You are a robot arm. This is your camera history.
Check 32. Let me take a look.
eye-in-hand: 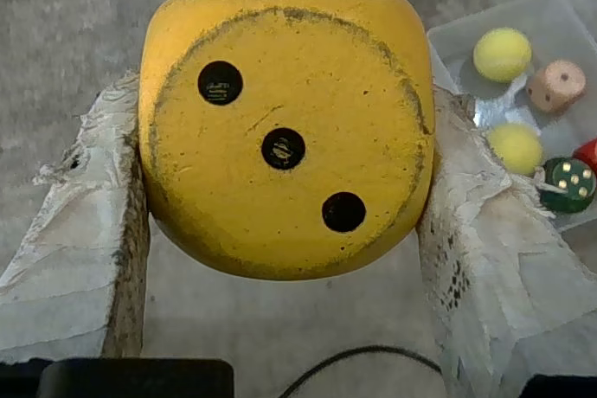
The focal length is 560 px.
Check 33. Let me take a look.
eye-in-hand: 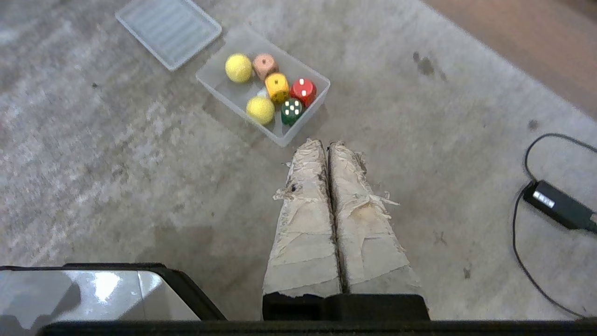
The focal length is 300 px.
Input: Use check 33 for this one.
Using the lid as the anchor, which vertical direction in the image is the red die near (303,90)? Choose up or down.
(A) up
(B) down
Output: B
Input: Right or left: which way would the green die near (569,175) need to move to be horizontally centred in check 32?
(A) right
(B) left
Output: B
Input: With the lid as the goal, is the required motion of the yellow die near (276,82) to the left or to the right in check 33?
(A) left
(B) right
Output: A
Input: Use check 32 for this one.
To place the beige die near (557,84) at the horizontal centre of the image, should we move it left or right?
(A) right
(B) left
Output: B
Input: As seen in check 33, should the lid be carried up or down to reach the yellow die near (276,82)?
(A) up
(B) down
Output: B
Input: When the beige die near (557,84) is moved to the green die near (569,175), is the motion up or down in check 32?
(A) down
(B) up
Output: A
